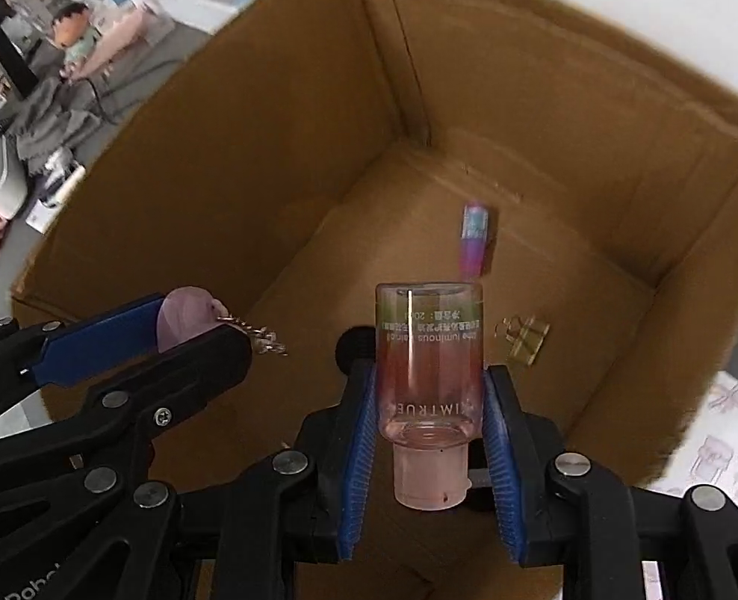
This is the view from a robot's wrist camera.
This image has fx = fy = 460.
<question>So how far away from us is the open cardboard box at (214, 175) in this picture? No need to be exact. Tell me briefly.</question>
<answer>It's about 0.27 meters away.</answer>
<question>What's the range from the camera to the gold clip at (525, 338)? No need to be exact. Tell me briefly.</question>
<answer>Around 0.31 meters.</answer>
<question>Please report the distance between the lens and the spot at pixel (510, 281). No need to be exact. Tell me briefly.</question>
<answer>Around 0.32 meters.</answer>
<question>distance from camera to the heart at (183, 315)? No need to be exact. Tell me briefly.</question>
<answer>It's 0.15 meters away.</answer>
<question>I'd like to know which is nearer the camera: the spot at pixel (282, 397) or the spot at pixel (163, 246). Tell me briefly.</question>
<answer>That would be the spot at pixel (163, 246).</answer>
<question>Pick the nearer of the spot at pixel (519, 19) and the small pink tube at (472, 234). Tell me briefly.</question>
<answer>The nearer one is the spot at pixel (519, 19).</answer>
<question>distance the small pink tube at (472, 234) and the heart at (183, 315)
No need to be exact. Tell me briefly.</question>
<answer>Best guess: 0.23 meters.</answer>
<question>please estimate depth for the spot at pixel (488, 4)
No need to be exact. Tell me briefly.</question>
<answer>Roughly 0.19 meters from the viewpoint.</answer>
